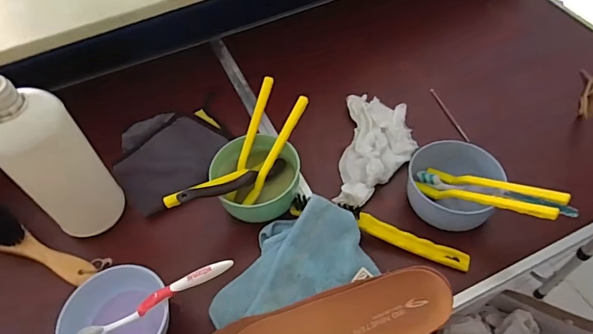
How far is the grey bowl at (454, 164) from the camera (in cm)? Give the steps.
Opposite edges: (407, 179), (507, 179)
Physical size: about 12.5 cm
Apparent size = 507 - 407 = 100 px
Focal length: about 430 px
Distance from the camera = focal length * physical size / apparent size = 430 * 12.5 / 100 = 53.8 cm
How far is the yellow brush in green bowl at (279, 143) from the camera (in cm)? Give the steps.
Opposite edges: (305, 96), (247, 205)
Physical size: about 16.0 cm
Apparent size = sqrt((305 - 247)^2 + (205 - 96)^2) = 123 px
Distance from the camera = focal length * physical size / apparent size = 430 * 16.0 / 123 = 55.9 cm
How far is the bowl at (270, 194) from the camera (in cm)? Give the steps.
Opposite edges: (207, 177), (299, 177)
Physical size: about 11.8 cm
Apparent size = 299 - 207 = 92 px
Distance from the camera = focal length * physical size / apparent size = 430 * 11.8 / 92 = 55.2 cm
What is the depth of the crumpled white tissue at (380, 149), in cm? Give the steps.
Opposite edges: (376, 96), (361, 206)
Physical size: about 15.4 cm
Apparent size = sqrt((376 - 361)^2 + (206 - 96)^2) = 111 px
Distance from the camera = focal length * physical size / apparent size = 430 * 15.4 / 111 = 59.7 cm
